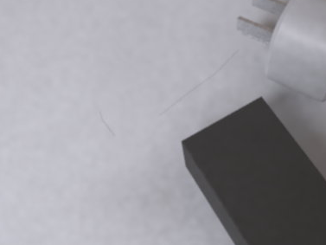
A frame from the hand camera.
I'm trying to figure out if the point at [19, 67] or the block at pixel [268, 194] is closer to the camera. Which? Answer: the block at pixel [268, 194]
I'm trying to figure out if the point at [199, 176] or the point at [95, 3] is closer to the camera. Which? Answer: the point at [199, 176]
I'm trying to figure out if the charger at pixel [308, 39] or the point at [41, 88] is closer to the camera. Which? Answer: the charger at pixel [308, 39]
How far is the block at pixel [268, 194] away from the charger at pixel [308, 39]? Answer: approximately 0.054 meters
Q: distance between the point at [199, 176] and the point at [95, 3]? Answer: approximately 0.106 meters
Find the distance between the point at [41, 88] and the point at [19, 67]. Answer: approximately 0.016 meters
